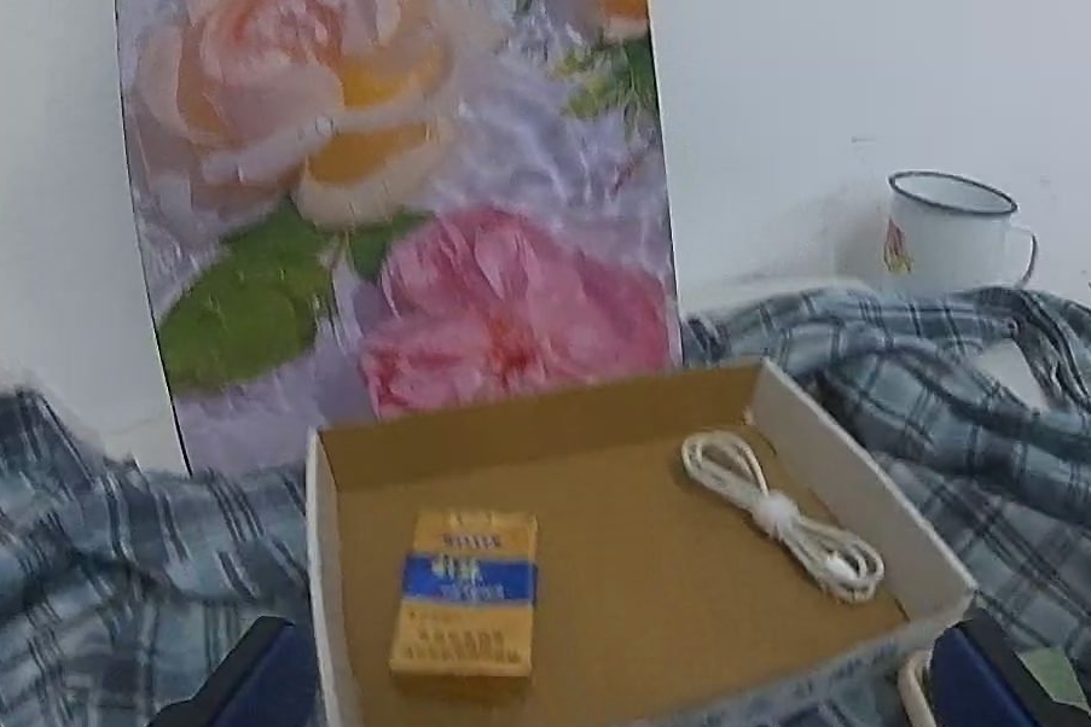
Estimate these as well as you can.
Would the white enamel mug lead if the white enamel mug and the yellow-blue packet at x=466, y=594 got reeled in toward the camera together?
no
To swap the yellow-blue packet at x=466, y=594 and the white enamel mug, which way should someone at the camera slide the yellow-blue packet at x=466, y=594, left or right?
right
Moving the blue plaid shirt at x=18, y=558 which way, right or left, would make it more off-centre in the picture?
left
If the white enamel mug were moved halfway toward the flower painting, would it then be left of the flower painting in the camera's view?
no
